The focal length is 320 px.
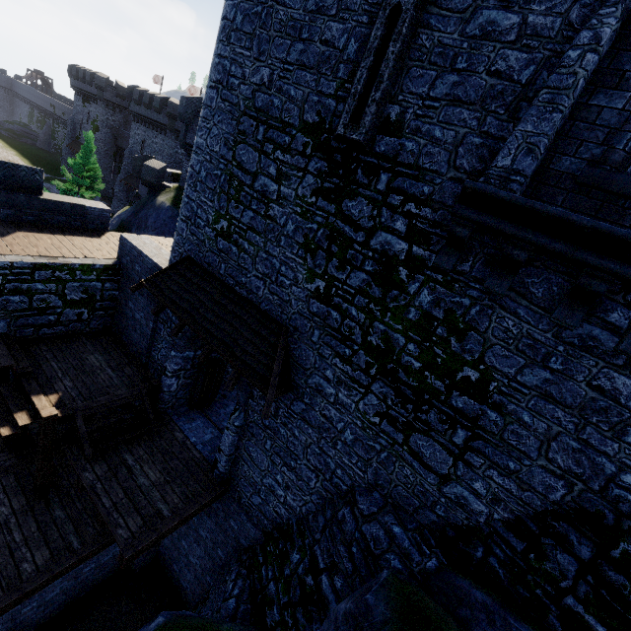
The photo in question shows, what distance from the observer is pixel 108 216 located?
45.2 ft

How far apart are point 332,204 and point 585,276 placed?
448 cm

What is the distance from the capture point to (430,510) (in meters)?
6.21

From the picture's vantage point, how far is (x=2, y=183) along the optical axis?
36.0ft

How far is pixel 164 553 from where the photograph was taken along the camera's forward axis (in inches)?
482

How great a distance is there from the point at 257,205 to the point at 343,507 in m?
7.42

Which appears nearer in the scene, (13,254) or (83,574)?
(13,254)

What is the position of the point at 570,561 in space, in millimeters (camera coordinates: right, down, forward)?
(3903, 3767, 4832)

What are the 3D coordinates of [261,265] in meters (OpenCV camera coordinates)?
(-1.37, -1.26, 8.02)

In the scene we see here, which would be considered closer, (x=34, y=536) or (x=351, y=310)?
(x=351, y=310)

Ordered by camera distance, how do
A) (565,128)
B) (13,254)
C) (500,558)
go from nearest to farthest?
(565,128), (500,558), (13,254)

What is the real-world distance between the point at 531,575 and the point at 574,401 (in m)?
2.97

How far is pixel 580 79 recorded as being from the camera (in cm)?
426

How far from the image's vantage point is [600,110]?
4.56 metres

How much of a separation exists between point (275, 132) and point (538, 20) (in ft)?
16.4

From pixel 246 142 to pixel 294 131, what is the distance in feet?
4.88

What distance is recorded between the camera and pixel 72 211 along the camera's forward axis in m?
12.7

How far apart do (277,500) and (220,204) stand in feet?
26.9

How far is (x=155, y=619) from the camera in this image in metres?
7.61

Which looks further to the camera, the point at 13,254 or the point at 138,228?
the point at 138,228

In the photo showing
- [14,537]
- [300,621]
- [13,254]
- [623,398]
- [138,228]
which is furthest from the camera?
[138,228]

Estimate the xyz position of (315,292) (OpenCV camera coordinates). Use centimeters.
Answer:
(-1, -53, 719)

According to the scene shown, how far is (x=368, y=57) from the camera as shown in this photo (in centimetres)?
582
